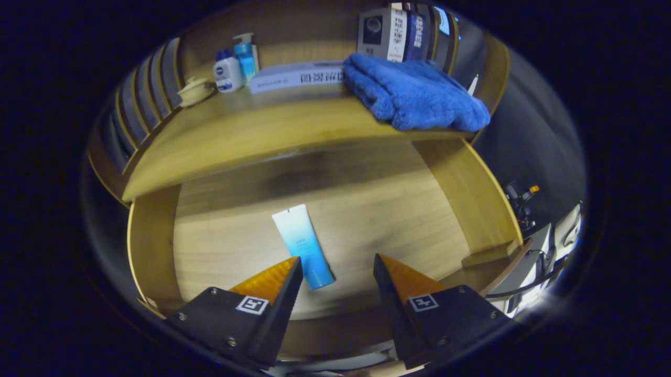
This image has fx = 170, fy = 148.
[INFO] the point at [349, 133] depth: 14.6 cm
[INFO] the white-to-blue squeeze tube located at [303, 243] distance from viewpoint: 19.5 cm
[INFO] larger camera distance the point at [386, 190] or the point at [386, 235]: the point at [386, 190]
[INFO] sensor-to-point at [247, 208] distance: 22.6 cm
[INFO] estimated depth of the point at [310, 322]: 15.1 cm
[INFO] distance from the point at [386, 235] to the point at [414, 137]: 14.4 cm
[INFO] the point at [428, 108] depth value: 12.5 cm
